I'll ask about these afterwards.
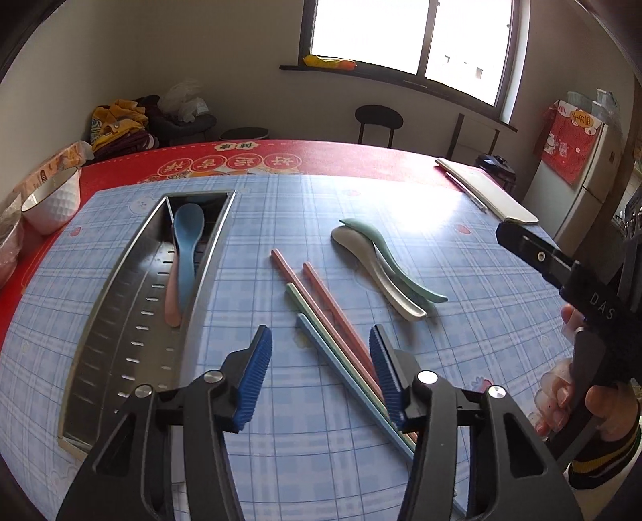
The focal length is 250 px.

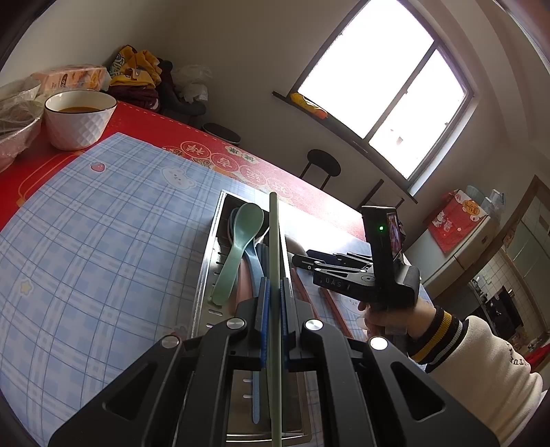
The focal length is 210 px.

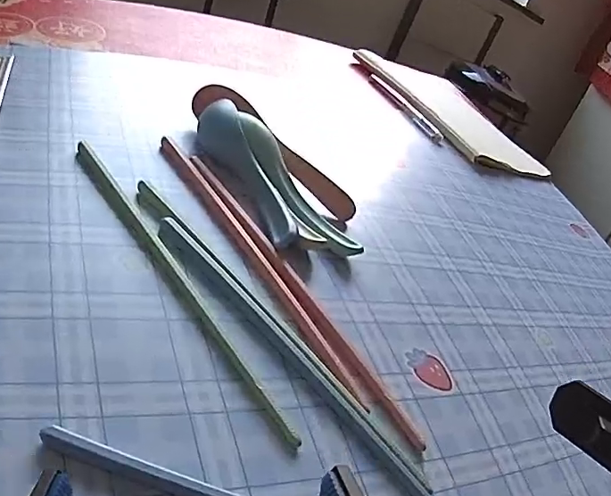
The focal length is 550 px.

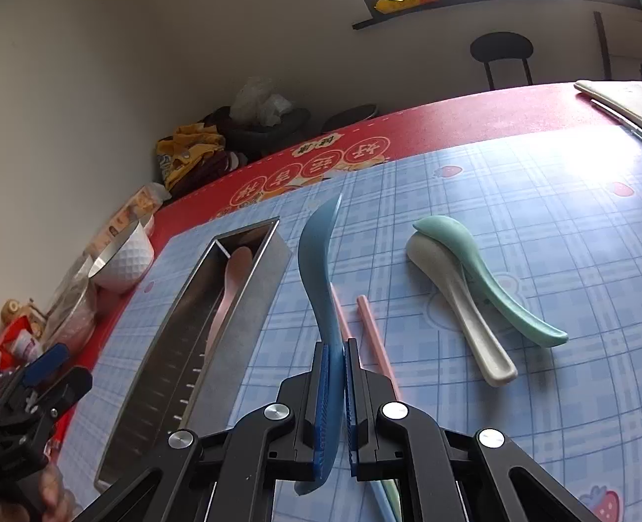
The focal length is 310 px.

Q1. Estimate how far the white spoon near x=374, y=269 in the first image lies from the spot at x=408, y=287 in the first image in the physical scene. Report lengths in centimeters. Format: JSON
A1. {"value_cm": 4.1}

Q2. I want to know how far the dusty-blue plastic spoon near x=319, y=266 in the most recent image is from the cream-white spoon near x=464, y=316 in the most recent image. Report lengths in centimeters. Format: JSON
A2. {"value_cm": 9.6}

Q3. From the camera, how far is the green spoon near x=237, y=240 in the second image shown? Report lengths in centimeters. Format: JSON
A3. {"value_cm": 24.7}

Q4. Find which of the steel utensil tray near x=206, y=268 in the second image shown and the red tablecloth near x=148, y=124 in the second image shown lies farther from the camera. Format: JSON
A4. {"value": "red tablecloth"}

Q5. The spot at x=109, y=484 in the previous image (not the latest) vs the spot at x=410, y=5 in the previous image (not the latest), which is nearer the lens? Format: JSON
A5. {"value": "spot at x=109, y=484 in the previous image (not the latest)"}

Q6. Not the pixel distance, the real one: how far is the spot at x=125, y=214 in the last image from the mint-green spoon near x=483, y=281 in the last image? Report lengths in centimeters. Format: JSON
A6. {"value_cm": 86.9}

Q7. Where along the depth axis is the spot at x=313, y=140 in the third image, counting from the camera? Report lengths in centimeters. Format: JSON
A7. {"value_cm": 45.9}

